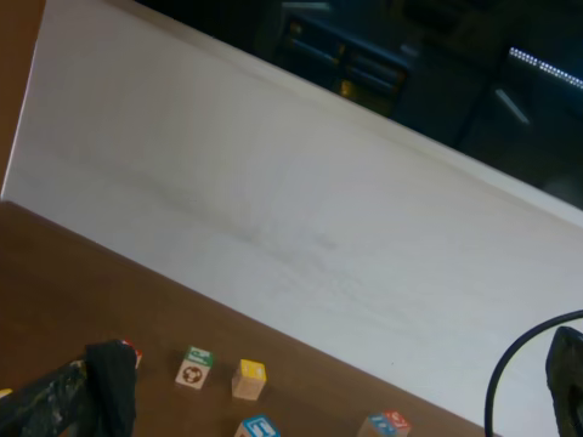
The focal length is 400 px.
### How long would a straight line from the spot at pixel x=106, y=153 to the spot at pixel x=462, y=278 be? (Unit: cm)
60.9 cm

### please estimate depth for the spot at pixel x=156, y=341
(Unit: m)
0.511 m

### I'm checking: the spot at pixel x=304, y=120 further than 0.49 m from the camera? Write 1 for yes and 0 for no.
1

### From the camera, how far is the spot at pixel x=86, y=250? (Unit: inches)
26.1 in

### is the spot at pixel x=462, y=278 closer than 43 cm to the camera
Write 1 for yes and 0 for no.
0

